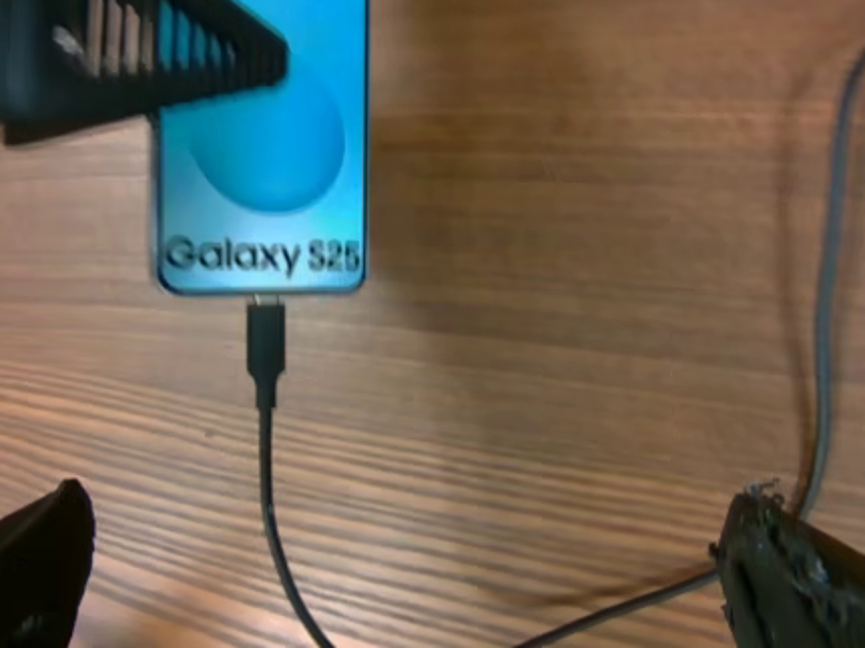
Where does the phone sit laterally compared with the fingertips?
46 millimeters to the left
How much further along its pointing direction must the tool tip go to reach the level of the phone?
126 millimeters
